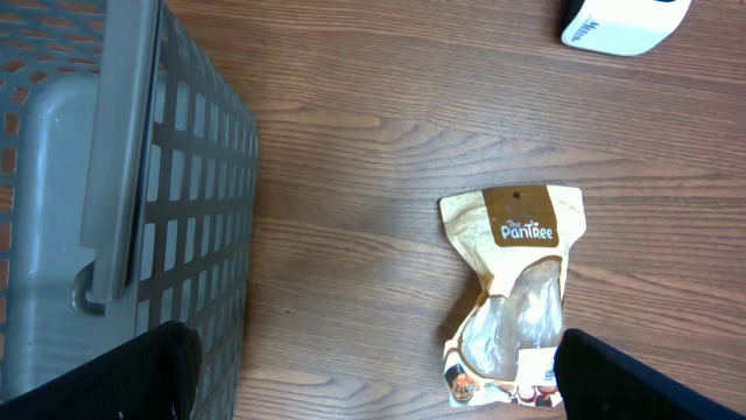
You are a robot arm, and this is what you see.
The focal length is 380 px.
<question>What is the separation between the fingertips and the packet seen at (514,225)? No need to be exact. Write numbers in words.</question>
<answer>thirty-one centimetres</answer>
